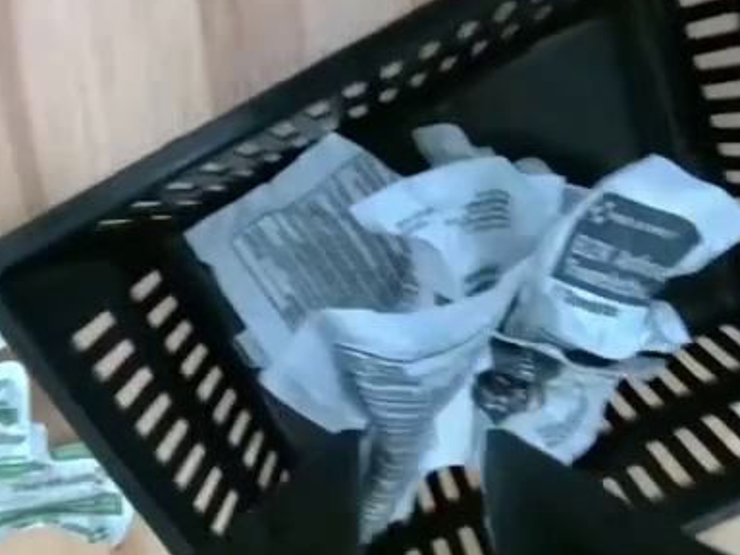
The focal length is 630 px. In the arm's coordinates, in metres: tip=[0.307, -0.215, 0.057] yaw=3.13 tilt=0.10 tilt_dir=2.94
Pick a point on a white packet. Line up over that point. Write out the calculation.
White packet: at (403, 469)
Going straight down, the gripper lands at: (409, 422)
Error right in the image ≈ -0.001 m
Error up in the image ≈ -0.010 m
Image right, in the arm's axes = (cos(yaw), sin(yaw)) = (cos(3.13), sin(3.13)) = (-1.000, 0.012)
Image up, in the arm's axes = (-sin(yaw), cos(yaw)) = (-0.012, -1.000)
Move = error right * image right + error up * image up = -0.001 * (-1.000, 0.012) + (-0.010) * (-0.012, -1.000) = (0.001, 0.010) m
Goal = tip + move = (0.307, -0.215) + (0.001, 0.010) = (0.308, -0.205) m
Distance to move = sqrt(0.001^2 + 0.010^2) = 0.010 m
Lined up to begin with (within 0.02 m)? 0.010 < 0.02, so yes
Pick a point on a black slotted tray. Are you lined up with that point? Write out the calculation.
Black slotted tray: at (222, 145)
Going straight down, the gripper lands at: (409, 422)
Error right in the image ≈ -0.031 m
Error up in the image ≈ 0.051 m
Image right, in the arm's axes = (cos(yaw), sin(yaw)) = (cos(3.13), sin(3.13)) = (-1.000, 0.012)
Image up, in the arm's axes = (-sin(yaw), cos(yaw)) = (-0.012, -1.000)
Move = error right * image right + error up * image up = -0.031 * (-1.000, 0.012) + 0.051 * (-0.012, -1.000) = (0.030, -0.051) m
Goal = tip + move = (0.307, -0.215) + (0.030, -0.051) = (0.337, -0.266) m
Distance to move = sqrt(0.030^2 + (-0.051)^2) = 0.059 m
Lined up (within 0.02 m)? 0.059 >= 0.02, so no
